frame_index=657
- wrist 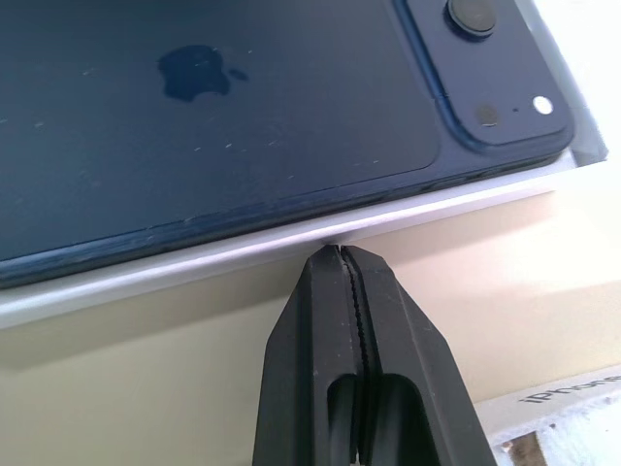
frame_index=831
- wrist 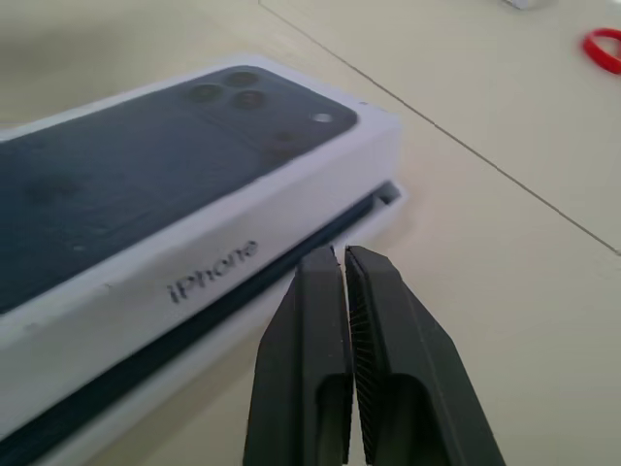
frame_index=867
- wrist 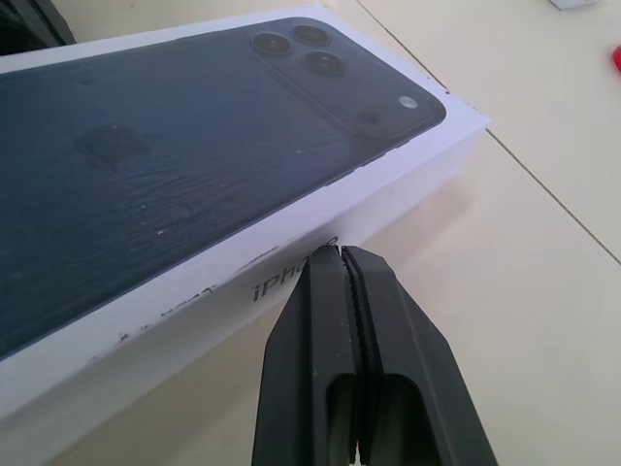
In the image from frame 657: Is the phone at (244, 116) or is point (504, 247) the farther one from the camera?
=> point (504, 247)
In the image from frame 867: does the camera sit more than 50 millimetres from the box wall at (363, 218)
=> yes
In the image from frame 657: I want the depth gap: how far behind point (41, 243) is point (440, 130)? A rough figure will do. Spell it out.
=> twenty-two millimetres
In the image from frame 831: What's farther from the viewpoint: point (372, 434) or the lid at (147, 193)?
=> the lid at (147, 193)
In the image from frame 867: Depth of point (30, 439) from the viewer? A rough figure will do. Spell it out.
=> seventy-two millimetres
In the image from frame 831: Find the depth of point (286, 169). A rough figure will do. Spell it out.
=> one hundred sixteen millimetres
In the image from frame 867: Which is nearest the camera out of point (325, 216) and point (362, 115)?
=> point (325, 216)
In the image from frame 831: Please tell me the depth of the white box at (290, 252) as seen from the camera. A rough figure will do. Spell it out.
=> one hundred twenty-one millimetres
